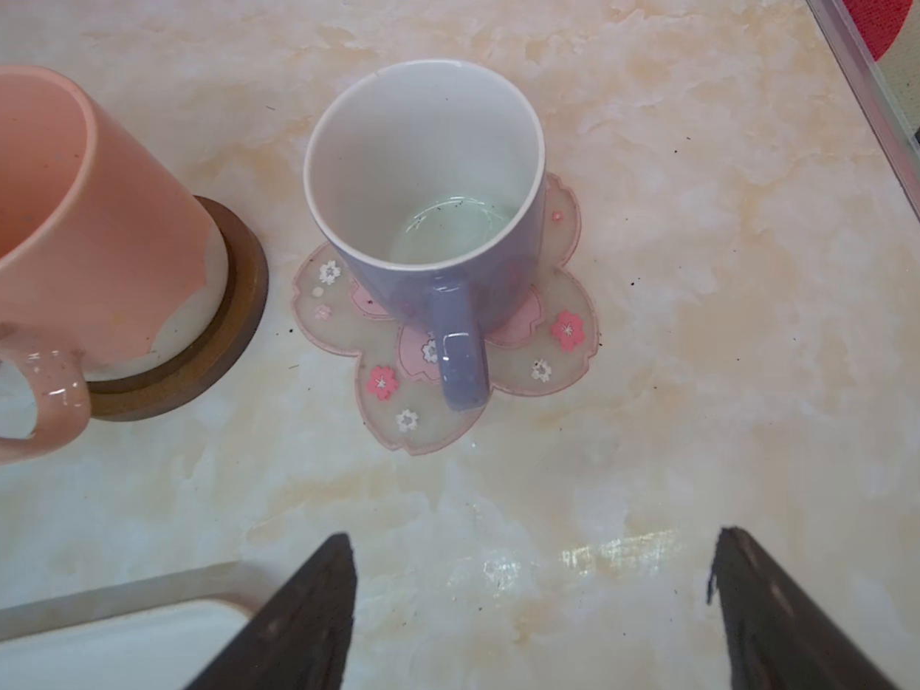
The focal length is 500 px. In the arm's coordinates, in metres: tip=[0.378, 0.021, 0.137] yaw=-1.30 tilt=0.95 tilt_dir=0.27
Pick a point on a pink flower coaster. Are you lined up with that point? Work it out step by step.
Pink flower coaster: at (545, 343)
Spot straight below the gripper: (533, 566)
Gap right in the picture ≈ 0.005 m
Gap up in the picture ≈ 0.090 m
Picture right, in the arm's axes = (cos(yaw), sin(yaw)) = (cos(-1.30), sin(-1.30)) = (0.267, -0.964)
Picture up, in the arm's axes = (-sin(yaw), cos(yaw)) = (0.964, 0.267)
Move = gap right · picture right + gap up · picture up = 0.005 · (0.267, -0.964) + 0.090 · (0.964, 0.267) = (0.088, 0.019) m
New position = tip + move = (0.378, 0.021) + (0.088, 0.019) = (0.466, 0.040) m
Distance to move = √(0.088² + 0.019²) = 0.090 m
Lined up (within 0.02 m)? 0.090 ≥ 0.02, so no
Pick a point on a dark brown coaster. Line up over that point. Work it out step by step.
Dark brown coaster: at (131, 398)
Spot straight below the gripper: (533, 566)
Gap right in the picture ≈ -0.181 m
Gap up in the picture ≈ 0.059 m
Picture right, in the arm's axes = (cos(yaw), sin(yaw)) = (cos(-1.30), sin(-1.30)) = (0.267, -0.964)
Picture up, in the arm's axes = (-sin(yaw), cos(yaw)) = (0.964, 0.267)
Move = gap right · picture right + gap up · picture up = -0.181 · (0.267, -0.964) + 0.059 · (0.964, 0.267) = (0.009, 0.190) m
New position = tip + move = (0.378, 0.021) + (0.009, 0.190) = (0.387, 0.211) m
Distance to move = √(0.009² + 0.190²) = 0.190 m
Lined up before the move (within 0.02 m)? 0.190 ≥ 0.02, so no
